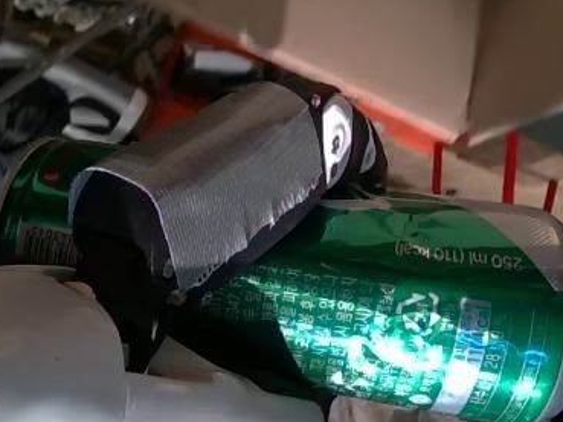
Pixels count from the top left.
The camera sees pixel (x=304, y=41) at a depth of 25.9 centimetres.
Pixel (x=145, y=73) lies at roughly 181.4 centimetres from the camera.
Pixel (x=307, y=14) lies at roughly 26.1 centimetres from the camera.
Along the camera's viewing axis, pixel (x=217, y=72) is 145.2 centimetres out.
